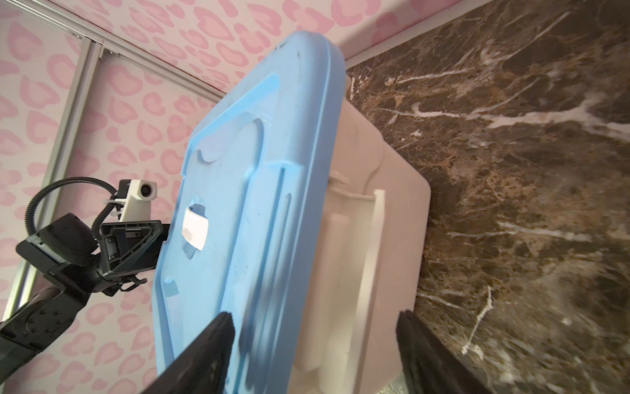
<question>The spot at x=60, y=205 vs the spot at x=538, y=231: is the first one nearer the camera? Return a boolean.</question>
<answer>false</answer>
<question>Depth to the spot at x=276, y=337, please. Give it in centimetres.</question>
<answer>It's 7.9cm away.</answer>
<question>In this picture, how far from the camera is the spot at x=142, y=54? Give it in centimetres.</question>
<answer>It's 58.1cm away.</answer>
<question>is the spot at x=163, y=354 further away than 44cm from cam
Return a boolean.</question>
<answer>false</answer>
<question>How far are the spot at x=276, y=337 and the spot at x=60, y=205 from each other? Give it in centimetres.</question>
<answer>Straight line: 78.3cm.</answer>
<question>Which lies at a shorter distance from the camera: the spot at x=235, y=17 or the spot at x=285, y=70?</question>
<answer>The spot at x=285, y=70, I think.</answer>
